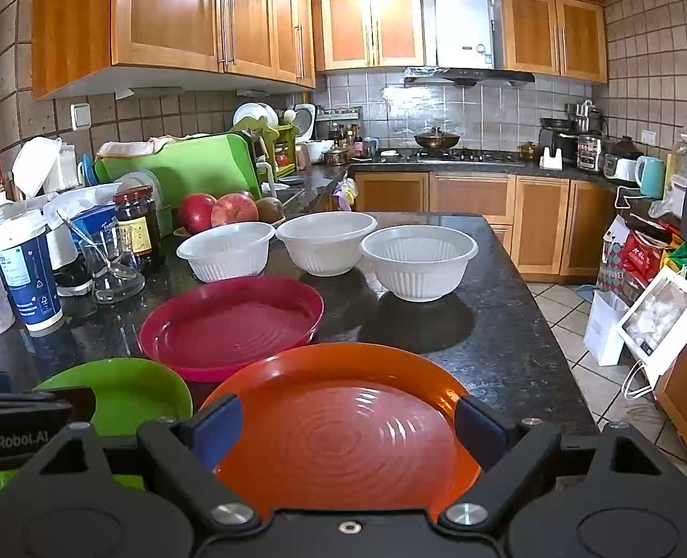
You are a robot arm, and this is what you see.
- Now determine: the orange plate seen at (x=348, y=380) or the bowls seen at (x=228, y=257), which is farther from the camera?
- The bowls
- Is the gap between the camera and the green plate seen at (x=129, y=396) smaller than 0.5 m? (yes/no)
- Yes
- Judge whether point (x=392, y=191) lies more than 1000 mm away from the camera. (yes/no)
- Yes
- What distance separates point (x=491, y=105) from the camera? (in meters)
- About 2.78 m
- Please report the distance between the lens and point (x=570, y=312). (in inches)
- About 90 in
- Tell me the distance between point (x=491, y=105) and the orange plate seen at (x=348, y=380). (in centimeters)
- About 311 cm
